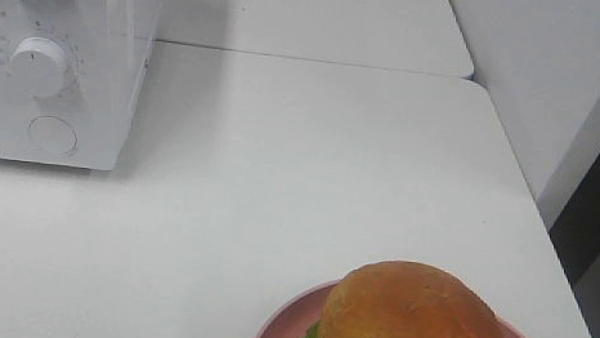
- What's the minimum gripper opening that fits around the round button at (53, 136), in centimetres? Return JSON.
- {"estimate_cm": 3.5}
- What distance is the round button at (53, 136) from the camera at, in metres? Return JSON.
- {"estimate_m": 0.490}
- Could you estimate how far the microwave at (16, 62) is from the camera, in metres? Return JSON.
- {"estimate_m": 0.427}
